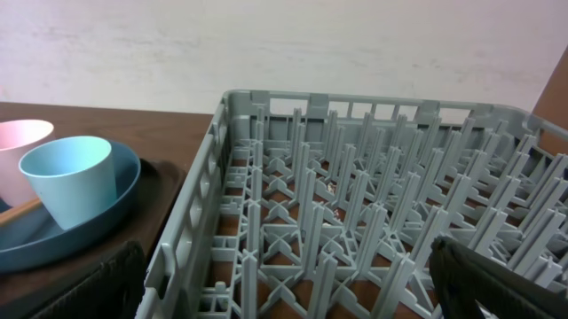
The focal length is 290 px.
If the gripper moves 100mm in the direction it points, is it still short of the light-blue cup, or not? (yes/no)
yes
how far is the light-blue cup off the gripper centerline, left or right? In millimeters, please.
left: 191mm
